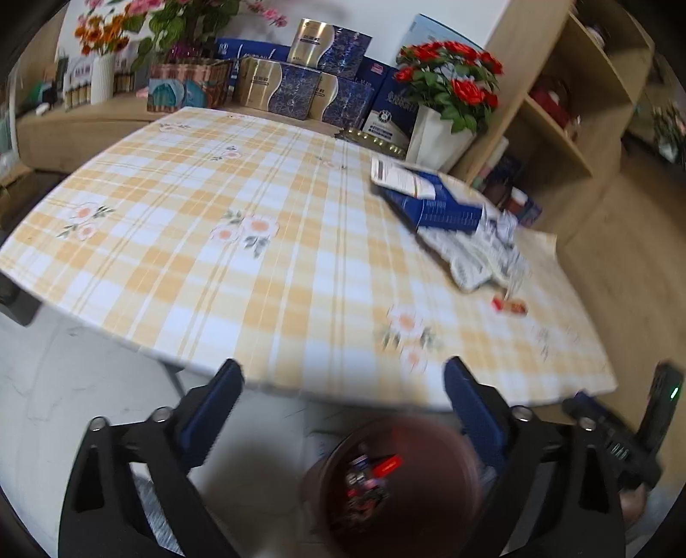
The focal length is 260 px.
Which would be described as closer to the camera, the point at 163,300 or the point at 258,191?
the point at 163,300

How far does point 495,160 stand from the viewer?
0.603 meters

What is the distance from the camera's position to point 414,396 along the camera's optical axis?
0.191 m

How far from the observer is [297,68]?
54.6 cm

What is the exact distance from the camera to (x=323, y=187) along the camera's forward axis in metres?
0.353

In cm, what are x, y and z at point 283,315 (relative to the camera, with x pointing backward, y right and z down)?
(-19.9, -4.5, 2.3)

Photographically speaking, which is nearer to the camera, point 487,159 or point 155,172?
point 155,172

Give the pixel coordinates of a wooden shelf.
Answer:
[570,107]

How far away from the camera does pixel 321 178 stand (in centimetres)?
37.1

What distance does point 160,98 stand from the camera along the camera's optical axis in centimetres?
43.6

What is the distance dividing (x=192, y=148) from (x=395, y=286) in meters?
0.353

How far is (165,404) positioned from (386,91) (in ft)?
3.549

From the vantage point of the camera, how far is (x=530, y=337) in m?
0.312

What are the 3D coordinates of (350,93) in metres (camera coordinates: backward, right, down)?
(-0.641, 0.026, -0.577)

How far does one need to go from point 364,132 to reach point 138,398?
99.4 centimetres

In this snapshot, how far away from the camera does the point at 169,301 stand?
0.545ft

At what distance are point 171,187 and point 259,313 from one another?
0.656 ft

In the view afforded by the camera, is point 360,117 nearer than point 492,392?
No
